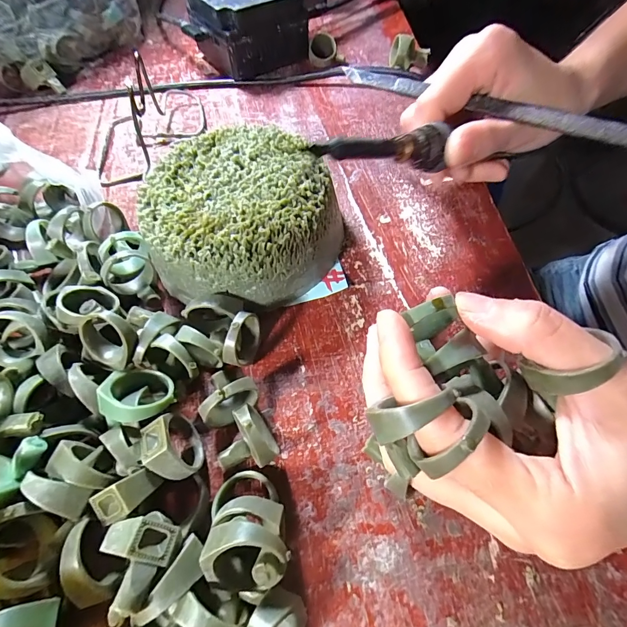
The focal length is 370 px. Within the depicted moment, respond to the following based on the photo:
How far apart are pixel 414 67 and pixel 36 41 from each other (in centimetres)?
31.6

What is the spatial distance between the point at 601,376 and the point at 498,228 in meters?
0.136

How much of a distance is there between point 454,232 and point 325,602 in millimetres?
192

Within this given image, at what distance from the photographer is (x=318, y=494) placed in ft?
0.518

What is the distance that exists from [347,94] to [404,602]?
326mm

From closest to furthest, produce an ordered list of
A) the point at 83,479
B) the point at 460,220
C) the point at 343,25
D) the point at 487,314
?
the point at 487,314 → the point at 83,479 → the point at 460,220 → the point at 343,25

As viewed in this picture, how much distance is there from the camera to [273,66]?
315mm

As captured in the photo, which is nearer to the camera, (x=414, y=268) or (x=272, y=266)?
(x=272, y=266)

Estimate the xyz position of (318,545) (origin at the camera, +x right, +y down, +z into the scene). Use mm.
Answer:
(3, 91, 149)

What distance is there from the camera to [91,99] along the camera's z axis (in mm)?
319

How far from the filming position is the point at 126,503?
5.49 inches

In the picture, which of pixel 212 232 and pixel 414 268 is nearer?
pixel 212 232

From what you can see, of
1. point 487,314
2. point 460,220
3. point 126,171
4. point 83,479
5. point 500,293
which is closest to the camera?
point 487,314

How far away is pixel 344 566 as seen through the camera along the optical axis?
0.145m

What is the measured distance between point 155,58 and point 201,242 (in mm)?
280

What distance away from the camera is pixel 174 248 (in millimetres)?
176

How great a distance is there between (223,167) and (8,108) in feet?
0.852

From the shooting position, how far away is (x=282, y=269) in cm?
18.4

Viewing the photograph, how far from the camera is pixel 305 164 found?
189 millimetres

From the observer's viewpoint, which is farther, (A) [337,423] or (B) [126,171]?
(B) [126,171]

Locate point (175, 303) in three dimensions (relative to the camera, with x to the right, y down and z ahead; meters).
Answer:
(-0.077, -0.006, 0.211)

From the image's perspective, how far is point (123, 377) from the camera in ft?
0.544

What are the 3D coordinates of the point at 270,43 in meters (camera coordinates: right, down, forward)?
(-0.035, -0.225, 0.299)
